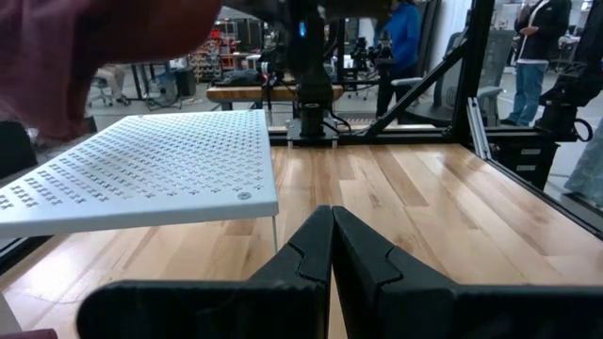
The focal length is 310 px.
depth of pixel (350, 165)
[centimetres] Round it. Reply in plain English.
Looks like 61 centimeters.
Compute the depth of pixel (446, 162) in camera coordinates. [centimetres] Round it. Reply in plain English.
Estimated at 62 centimeters.
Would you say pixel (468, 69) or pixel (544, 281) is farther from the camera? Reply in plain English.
Pixel (468, 69) is further away.
